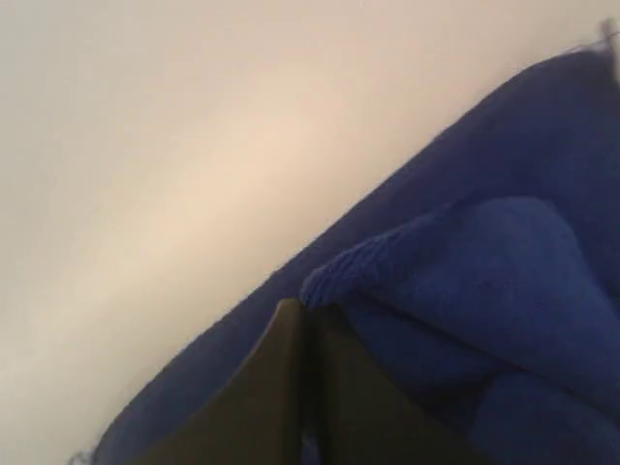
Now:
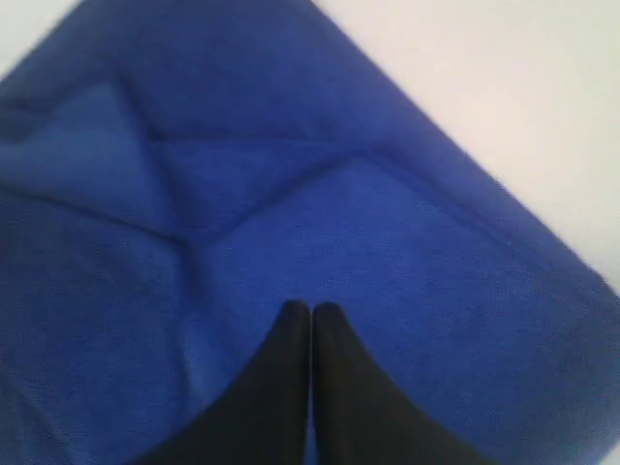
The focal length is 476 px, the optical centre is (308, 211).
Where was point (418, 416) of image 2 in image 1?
on the gripper
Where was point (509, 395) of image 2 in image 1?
out of view
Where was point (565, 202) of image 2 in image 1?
out of view
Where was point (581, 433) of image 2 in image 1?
out of view
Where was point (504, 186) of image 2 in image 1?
out of view
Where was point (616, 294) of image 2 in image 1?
out of view
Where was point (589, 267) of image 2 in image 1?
out of view
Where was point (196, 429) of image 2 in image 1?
on the gripper
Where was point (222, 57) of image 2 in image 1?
out of view
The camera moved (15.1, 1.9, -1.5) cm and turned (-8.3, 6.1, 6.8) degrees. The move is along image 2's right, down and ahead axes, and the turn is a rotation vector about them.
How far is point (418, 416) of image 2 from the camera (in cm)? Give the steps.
Match in image 1: it moves with the camera, so can't triangulate
Depth ≈ 7.2 cm
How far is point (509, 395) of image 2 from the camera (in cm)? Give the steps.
Match in image 1: out of view, so can't triangulate
Depth ≈ 19.9 cm
